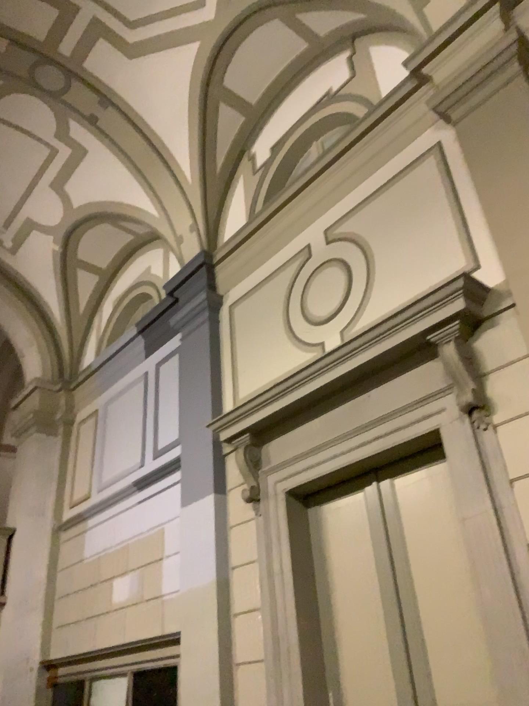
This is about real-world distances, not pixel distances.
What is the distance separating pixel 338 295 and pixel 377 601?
2.38m

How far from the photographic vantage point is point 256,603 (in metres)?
4.65

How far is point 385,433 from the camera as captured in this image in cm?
415

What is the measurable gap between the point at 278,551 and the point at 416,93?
3834mm

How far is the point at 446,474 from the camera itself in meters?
3.95

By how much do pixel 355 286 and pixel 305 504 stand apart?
184 centimetres

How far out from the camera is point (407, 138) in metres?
4.88

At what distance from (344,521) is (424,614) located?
94cm

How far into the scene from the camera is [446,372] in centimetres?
382

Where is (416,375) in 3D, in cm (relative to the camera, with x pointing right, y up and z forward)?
(105, -20, 404)

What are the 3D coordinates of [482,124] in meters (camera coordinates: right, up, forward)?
(1.52, 1.54, 4.11)

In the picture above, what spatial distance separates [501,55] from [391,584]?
147 inches

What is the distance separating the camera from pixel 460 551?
12.2 ft

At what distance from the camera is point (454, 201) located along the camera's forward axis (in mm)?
4230

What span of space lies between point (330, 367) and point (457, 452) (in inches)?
44.2

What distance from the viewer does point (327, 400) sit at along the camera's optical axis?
4.61 metres

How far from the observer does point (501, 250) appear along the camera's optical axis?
3.76m

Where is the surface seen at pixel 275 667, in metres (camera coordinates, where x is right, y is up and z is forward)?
(0.09, -2.35, 4.30)
